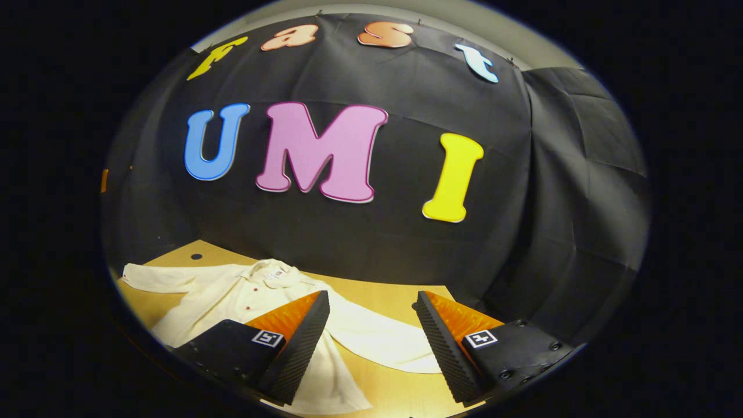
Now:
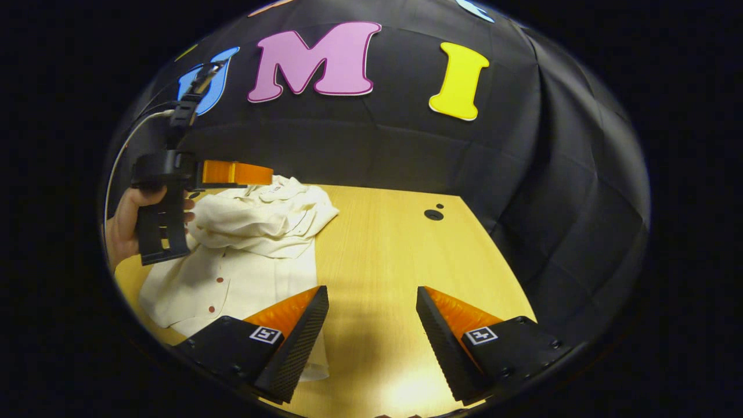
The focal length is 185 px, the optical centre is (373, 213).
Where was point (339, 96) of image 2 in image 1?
[343, 201]
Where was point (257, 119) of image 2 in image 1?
[264, 204]
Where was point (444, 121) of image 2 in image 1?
[435, 225]
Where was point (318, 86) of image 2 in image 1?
[324, 187]
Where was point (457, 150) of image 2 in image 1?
[445, 248]
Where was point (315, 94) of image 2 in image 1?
[321, 196]
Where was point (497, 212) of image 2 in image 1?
[480, 293]
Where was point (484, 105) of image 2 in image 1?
[473, 202]
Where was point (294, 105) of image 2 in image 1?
[300, 201]
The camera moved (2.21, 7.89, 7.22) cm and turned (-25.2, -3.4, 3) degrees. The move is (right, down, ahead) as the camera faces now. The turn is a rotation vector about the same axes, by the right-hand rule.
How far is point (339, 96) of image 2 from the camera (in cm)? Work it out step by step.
Match in image 1: (343, 201)
Lens distortion: too large to triangulate
Estimated depth ≈ 36.9 cm
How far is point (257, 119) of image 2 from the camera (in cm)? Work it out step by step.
Match in image 1: (264, 204)
Lens distortion: too large to triangulate
Estimated depth ≈ 39.5 cm
